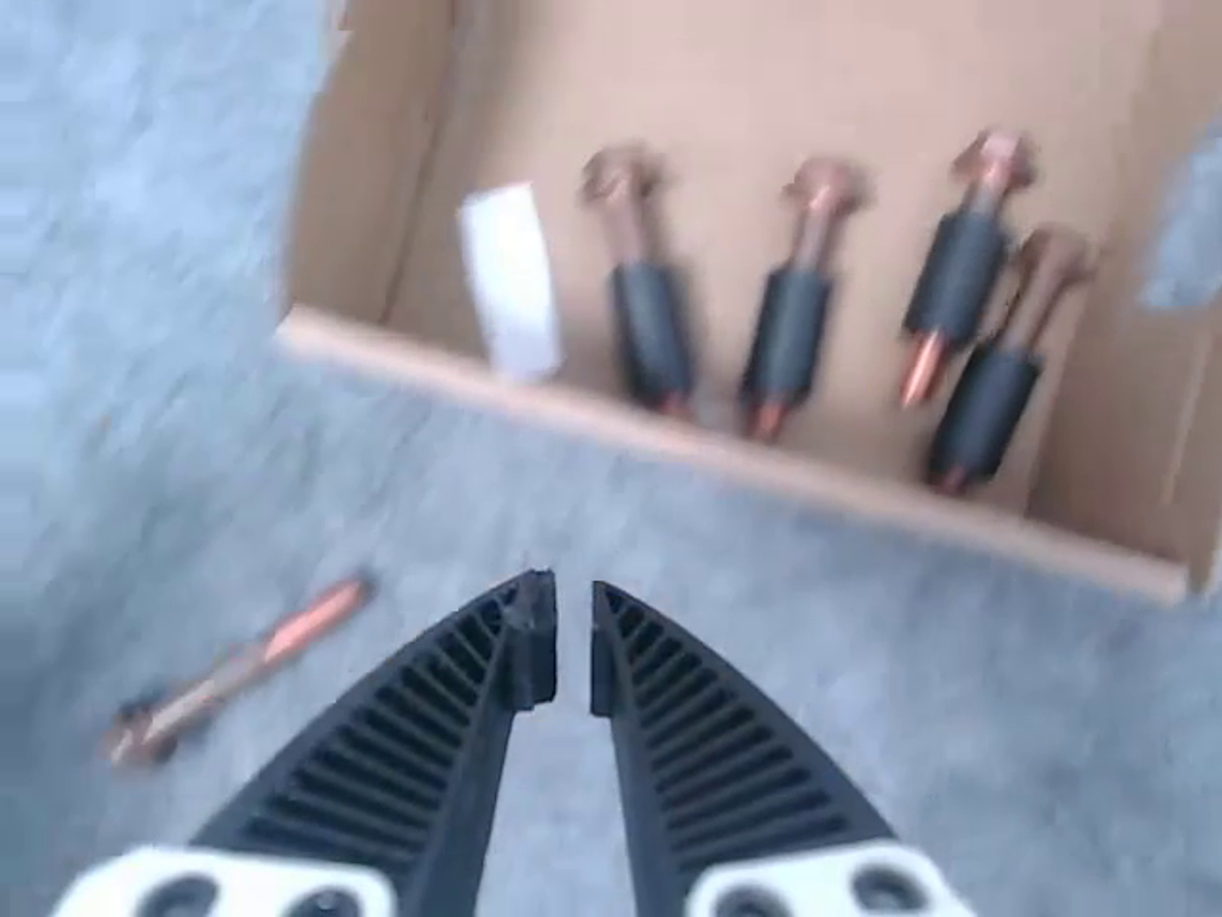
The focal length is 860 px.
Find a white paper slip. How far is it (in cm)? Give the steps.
Position in the image: (508, 277)
Opposite edges: (471, 293), (551, 277)
Apparent size = √((551 − 471)² + (293 − 277)²) = 82 px
Real size ≈ 2.2 cm
Depth = focal length × real size ÷ apparent size = 860 × 2.2 ÷ 82 = 23.1 cm
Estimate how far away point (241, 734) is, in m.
0.227
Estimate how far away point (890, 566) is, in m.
0.237
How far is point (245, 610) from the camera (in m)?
0.227
